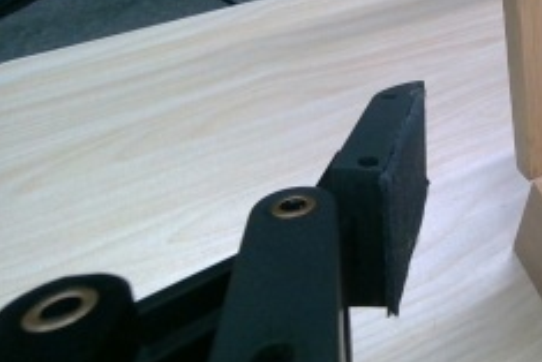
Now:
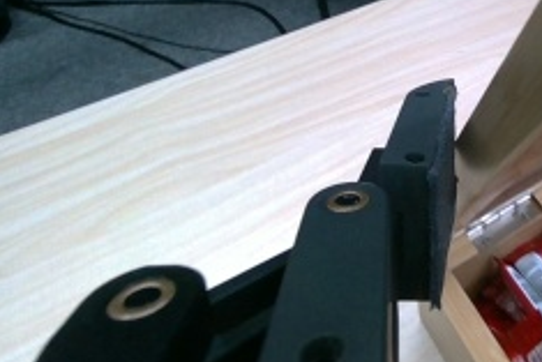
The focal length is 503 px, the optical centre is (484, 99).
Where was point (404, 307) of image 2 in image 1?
[496, 235]
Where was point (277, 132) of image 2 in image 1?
[373, 58]
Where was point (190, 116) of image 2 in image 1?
[289, 34]
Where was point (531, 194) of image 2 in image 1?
out of view
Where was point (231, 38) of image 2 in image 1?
out of view
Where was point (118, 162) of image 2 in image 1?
[222, 69]
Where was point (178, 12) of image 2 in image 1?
out of view
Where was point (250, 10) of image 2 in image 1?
out of view
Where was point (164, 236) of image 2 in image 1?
[266, 141]
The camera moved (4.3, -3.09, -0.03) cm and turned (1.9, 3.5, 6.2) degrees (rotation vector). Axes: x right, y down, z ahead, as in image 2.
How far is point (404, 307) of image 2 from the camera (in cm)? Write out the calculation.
Same point in image 1: (496, 235)
Lens distortion: small
Without the rotation = (496, 235) rotated by (-1.9, -3.5, -6.2) degrees = (481, 253)
Disparity in x = 481 - 404 = 77 px
Pixels from centre = 481 - 484 = -3 px
Depth = (focal length * move right - pixels from centre * move ahead) / disparity = (503 * 4.3 - (-3) * (-0.03)) / 77 = (2162.9 - 0.09) / 77 = 2162.81 / 77 = 28.1 cm
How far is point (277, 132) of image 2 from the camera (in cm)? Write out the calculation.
Same point in image 1: (373, 58)
Lens distortion: small
Without the rotation = (373, 58) rotated by (-1.9, -3.5, -6.2) degrees = (338, 88)
Disparity in x = 338 - 277 = 61 px
Pixels from centre = 338 - 484 = -146 px
Depth = (focal length * move right - pixels from centre * move ahead) / disparity = (503 * 4.3 - (-146) * (-0.03)) / 61 = (2162.9 - 4.38) / 61 = 2158.52 / 61 = 35.4 cm
